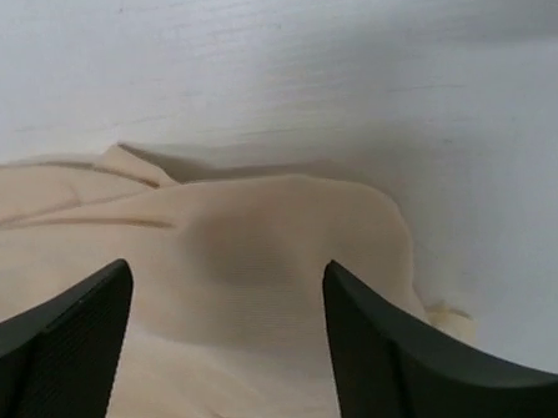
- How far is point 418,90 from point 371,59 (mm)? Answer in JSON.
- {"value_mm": 23}
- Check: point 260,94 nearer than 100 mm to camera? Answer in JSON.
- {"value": false}
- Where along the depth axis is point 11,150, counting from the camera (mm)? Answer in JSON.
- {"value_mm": 235}
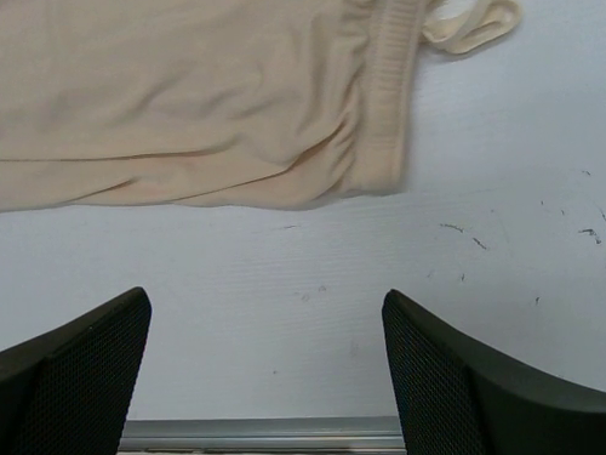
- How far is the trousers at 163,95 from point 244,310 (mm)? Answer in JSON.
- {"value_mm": 172}
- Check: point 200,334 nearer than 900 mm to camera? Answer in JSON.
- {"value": true}
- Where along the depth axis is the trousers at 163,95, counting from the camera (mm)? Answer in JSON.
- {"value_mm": 339}
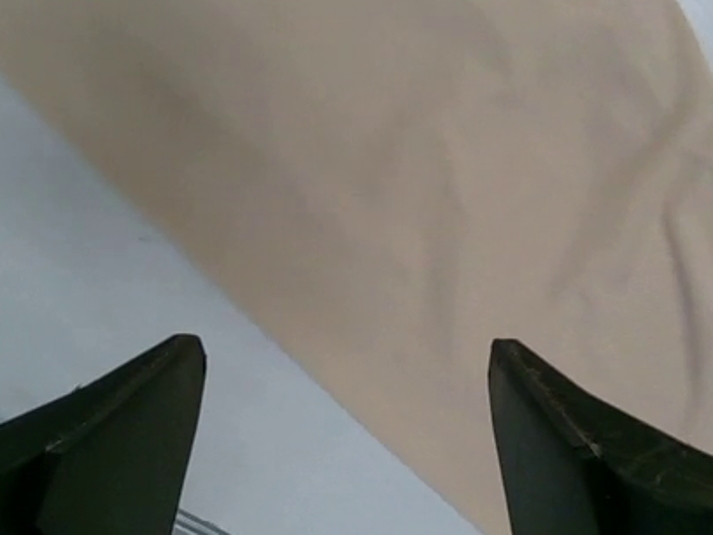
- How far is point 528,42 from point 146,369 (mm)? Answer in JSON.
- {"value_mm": 219}
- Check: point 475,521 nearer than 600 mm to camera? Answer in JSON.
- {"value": true}
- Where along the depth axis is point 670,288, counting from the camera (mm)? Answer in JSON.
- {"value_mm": 343}
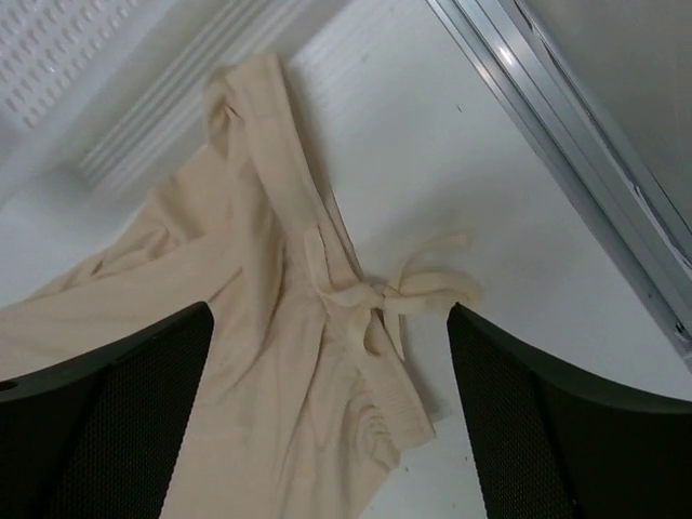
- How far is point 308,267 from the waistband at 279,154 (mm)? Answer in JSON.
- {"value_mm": 84}
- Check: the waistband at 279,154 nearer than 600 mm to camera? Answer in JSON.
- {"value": true}
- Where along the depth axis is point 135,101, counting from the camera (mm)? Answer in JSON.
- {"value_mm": 290}
